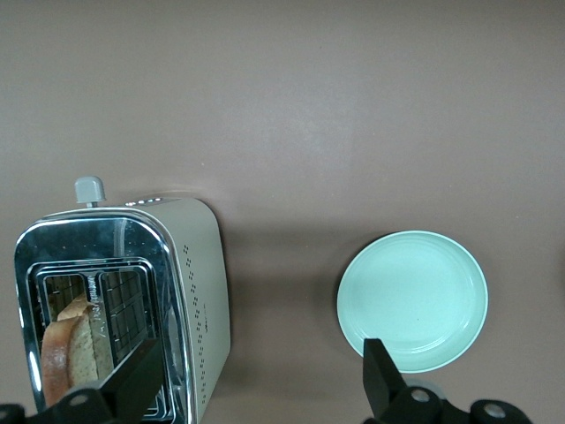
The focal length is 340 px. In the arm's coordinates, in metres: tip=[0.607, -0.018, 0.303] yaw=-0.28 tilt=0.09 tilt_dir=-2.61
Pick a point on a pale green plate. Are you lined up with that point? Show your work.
Pale green plate: pixel (411, 301)
Where the gripper would land: (291, 226)
Error right in the image ~ 0.165 m
Error up in the image ~ -0.106 m
Image right, in the arm's axes = (cos(yaw), sin(yaw)) = (cos(-0.28), sin(-0.28)) = (0.961, -0.276)
Image up, in the arm's axes = (-sin(yaw), cos(yaw)) = (0.276, 0.961)
Move = error right * image right + error up * image up = 0.165 * (0.961, -0.276) + (-0.106) * (0.276, 0.961) = (0.129, -0.147) m
New position = tip + move = (0.607, -0.018) + (0.129, -0.147) = (0.736, -0.165) m
Distance to move = sqrt(0.129**2 + (-0.147)**2) = 0.196 m
Lined up (within 0.02 m)? 0.196 >= 0.02, so no
